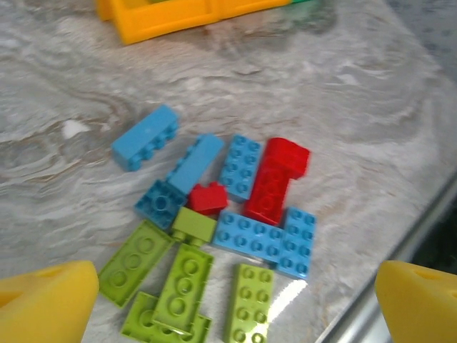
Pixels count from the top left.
A grasp on the studded blue brick at (x=189, y=169) requires a jaw opening of about 0.022 m.
In reality, the lime green brick at (x=127, y=268) is 0.029 m wide.
